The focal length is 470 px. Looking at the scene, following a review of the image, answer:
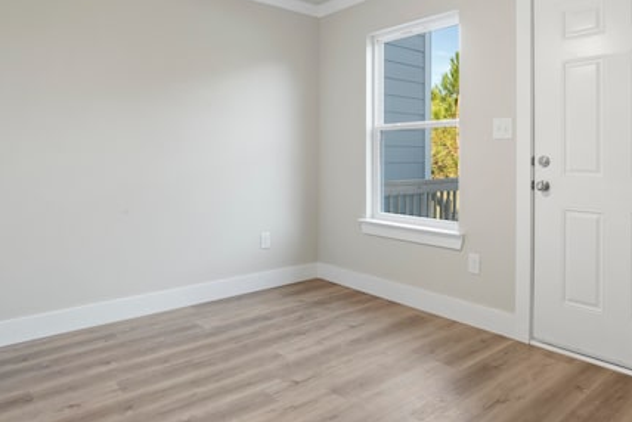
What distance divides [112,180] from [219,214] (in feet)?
2.67

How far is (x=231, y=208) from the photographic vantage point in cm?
384

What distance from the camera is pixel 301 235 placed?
14.1 feet

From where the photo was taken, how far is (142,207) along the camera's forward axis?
3424 mm

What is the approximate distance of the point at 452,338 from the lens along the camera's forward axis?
9.53 ft

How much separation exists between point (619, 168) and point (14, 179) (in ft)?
11.2

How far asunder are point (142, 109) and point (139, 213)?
0.72 metres

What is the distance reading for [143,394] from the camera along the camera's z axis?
2.37m

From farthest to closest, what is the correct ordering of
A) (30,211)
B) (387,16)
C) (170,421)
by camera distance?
(387,16)
(30,211)
(170,421)

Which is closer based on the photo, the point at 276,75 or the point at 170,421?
the point at 170,421

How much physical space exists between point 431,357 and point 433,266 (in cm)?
85

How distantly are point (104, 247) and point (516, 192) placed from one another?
2.68m

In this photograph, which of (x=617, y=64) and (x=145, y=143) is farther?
(x=145, y=143)

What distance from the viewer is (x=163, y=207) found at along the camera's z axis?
351 cm

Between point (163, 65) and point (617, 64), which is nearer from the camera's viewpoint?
point (617, 64)

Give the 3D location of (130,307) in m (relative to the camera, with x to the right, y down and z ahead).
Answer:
(-1.26, 0.65, 3.42)

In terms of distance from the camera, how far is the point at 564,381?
7.61 feet

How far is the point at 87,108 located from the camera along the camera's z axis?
3.15 meters

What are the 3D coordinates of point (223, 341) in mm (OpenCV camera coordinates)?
(-547, 780, 2988)

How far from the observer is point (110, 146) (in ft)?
10.7

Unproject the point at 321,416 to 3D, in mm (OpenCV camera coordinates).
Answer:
(30, 877, 2112)

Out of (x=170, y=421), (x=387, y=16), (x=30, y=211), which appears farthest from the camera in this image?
(x=387, y=16)

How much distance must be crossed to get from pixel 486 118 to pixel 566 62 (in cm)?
58
